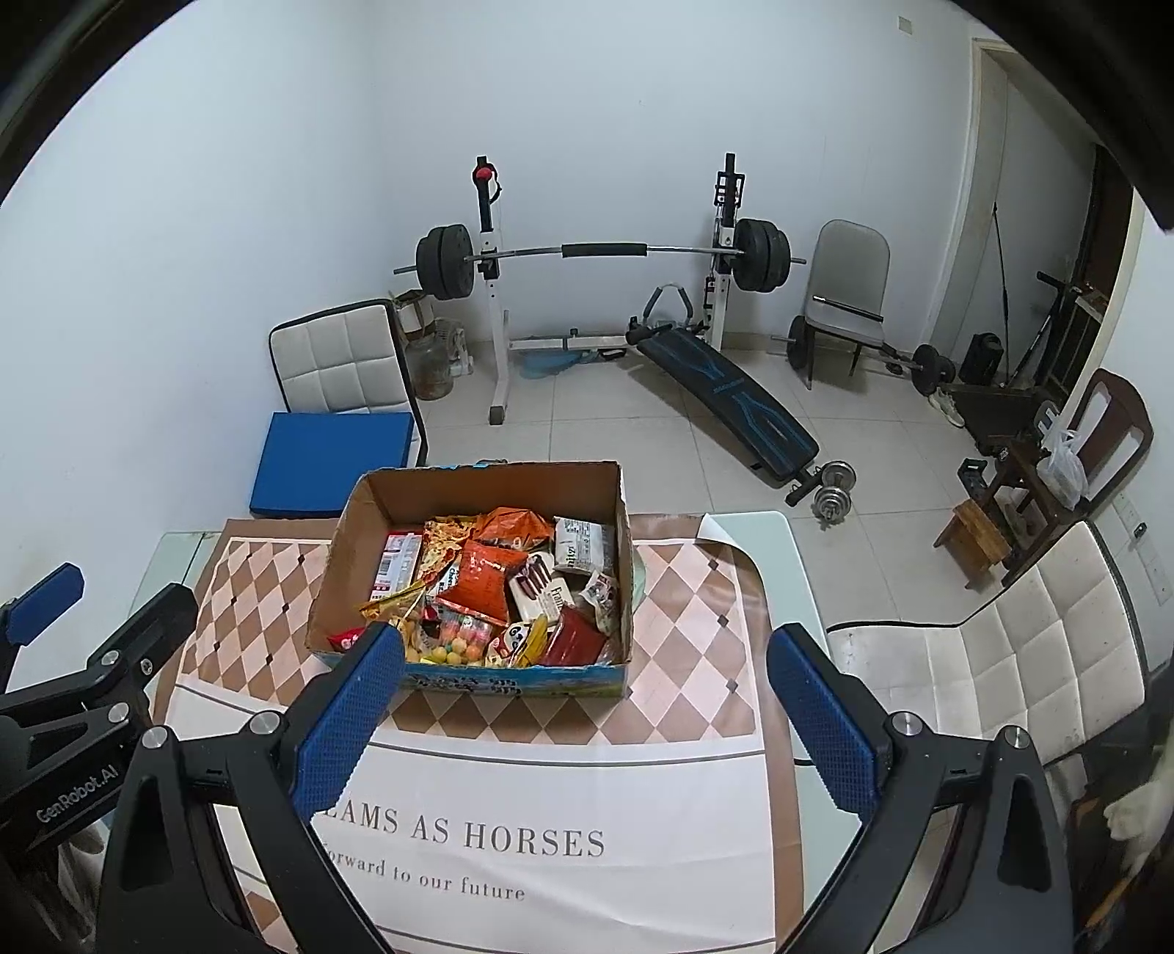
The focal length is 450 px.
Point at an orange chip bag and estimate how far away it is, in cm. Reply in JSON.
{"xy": [478, 594], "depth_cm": 48.3}
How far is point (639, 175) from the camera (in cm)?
158.9
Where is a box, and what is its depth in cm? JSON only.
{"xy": [385, 501], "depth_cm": 58.8}
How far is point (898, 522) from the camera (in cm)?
149.4
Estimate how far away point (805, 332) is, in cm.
197.2
